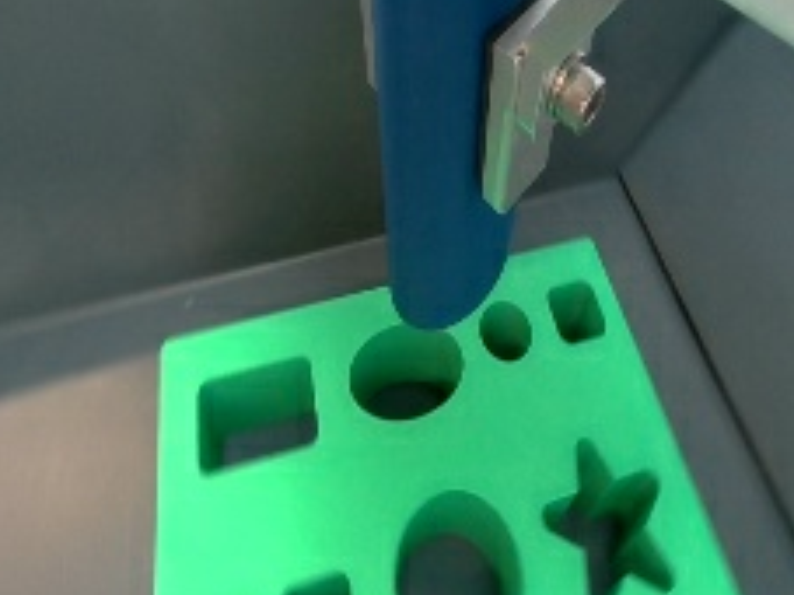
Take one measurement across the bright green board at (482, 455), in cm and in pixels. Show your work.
Actual size ≈ 23.2 cm
Opposite edges: (162, 455), (676, 455)
Size in pixels = 676 - 162 = 514 px
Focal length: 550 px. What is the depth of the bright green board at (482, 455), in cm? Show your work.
Depth = focal length · actual size / size in pixels = 550 · 23.2 / 514 = 24.8 cm
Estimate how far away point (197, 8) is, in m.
0.267
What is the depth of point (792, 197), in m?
0.312
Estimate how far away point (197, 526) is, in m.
0.225
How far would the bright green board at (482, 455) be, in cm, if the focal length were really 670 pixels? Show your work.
Depth = focal length · actual size / size in pixels = 670 · 23.2 / 514 = 30.2 cm
